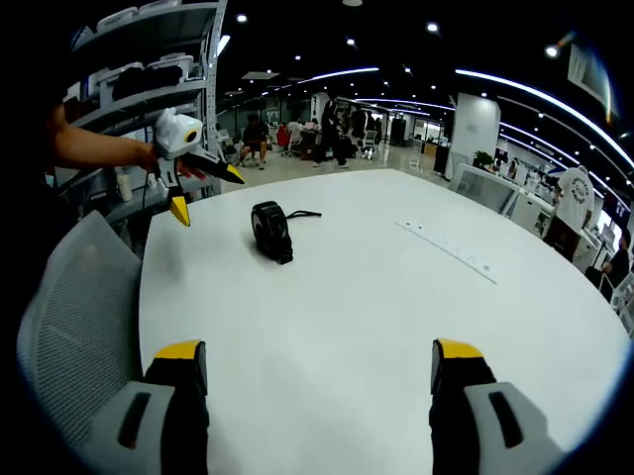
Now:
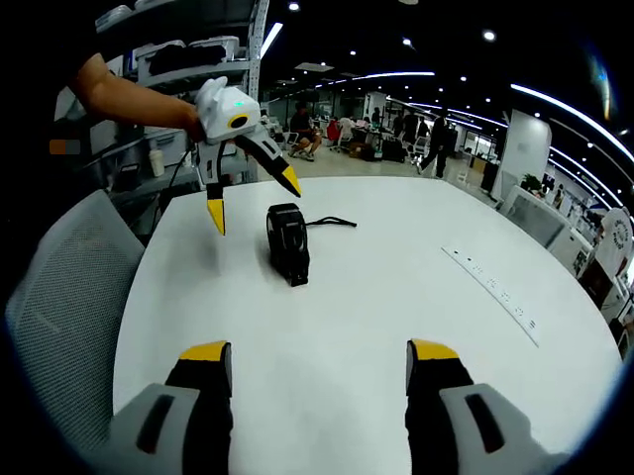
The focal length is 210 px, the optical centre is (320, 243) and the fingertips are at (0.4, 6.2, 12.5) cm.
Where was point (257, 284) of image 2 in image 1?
[250, 270]
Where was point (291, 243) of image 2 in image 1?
[277, 230]
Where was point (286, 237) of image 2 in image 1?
[272, 226]
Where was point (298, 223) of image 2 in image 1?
[279, 214]
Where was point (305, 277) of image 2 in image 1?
[290, 255]
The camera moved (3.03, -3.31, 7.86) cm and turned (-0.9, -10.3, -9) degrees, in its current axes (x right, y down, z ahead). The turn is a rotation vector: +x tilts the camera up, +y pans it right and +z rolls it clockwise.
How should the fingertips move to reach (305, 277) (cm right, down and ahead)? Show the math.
Match in image 1: (290, 255)
Lens distortion: small
Corrected for the turn = (290, 255) rotated by (0.9, 10.3, 9) degrees = (327, 250)
Shift in y = 250 - 277 = -27 px
Pixels from centre = 250 - 243 = 7 px
Depth = (focal length × move down - pixels from centre × move ahead) / shift = (210 × (-3.31) - 7 × 7.86) / (-27) = (-695.1 - 55.02) / (-27) = -750.12 / (-27) = 27.8 cm
Right of the camera = (x - centre x) × depth / focal length = (305 - 320) × 27.8 / 210 = -2.0 cm
Down from the camera = (y - centre y) × depth / focal length = (277 - 243) × 27.8 / 210 = 4.5 cm
From the fingertips = (right, down, depth) - fingertips = (-2.0, 4.5, 27.8) - (0.4, 6.2, 12.5) = (-2.4, -1.7, 15.3) cm
If I closed now, would that point be between the fingertips? no
